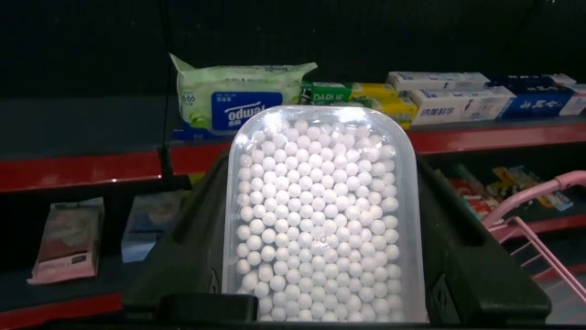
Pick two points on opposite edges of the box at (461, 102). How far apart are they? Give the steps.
Real size ≈ 5.6 cm
Edges: (461, 90), (463, 120)
Size in the image = √((463 − 461)² + (120 − 90)²) = 30 px
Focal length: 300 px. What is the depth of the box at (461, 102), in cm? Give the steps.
Depth = focal length × real size ÷ size in the image = 300 × 5.6 ÷ 30 = 56.0 cm
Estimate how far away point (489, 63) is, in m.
0.891
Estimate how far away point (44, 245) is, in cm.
68.5
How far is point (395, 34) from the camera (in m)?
0.741
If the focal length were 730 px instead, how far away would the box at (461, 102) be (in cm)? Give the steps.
Depth = focal length × real size ÷ size in the image = 730 × 5.6 ÷ 30 = 136.3 cm
